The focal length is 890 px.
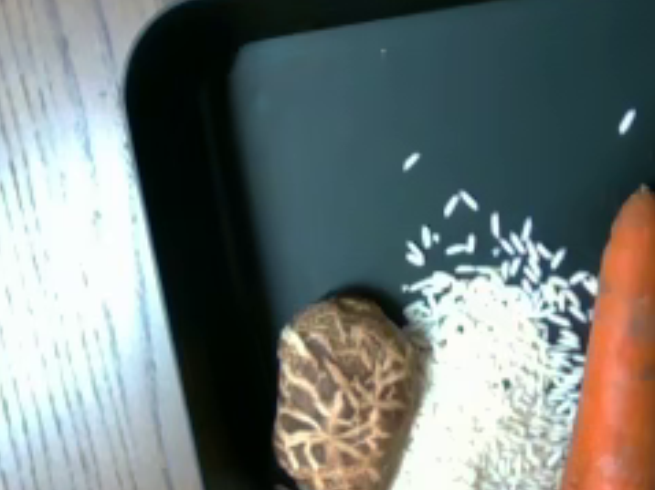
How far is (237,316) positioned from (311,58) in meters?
0.081

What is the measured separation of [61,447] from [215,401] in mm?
72

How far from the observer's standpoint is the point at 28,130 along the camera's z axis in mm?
280

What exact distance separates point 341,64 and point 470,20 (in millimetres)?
38

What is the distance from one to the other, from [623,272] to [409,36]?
0.088m

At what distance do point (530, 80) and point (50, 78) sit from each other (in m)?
0.143

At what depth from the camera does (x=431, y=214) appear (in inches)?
10.32

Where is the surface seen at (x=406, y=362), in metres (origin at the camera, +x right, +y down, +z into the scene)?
(0.023, 0.034, 0.257)

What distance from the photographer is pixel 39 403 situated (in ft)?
0.975

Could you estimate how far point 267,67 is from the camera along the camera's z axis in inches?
10.36

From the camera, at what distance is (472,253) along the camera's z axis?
262 mm

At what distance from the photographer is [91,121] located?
0.908 feet

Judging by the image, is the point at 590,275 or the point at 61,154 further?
the point at 61,154

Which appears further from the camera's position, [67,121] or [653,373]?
[67,121]

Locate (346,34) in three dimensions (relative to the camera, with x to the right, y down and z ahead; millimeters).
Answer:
(6, -60, 258)

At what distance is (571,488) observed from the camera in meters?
0.251

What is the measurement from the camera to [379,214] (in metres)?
0.265

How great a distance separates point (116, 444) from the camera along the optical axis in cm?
29.5

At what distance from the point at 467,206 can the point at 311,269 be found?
5.1 centimetres

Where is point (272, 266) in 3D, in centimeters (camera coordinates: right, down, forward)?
(-1.7, 0.7, 27.3)
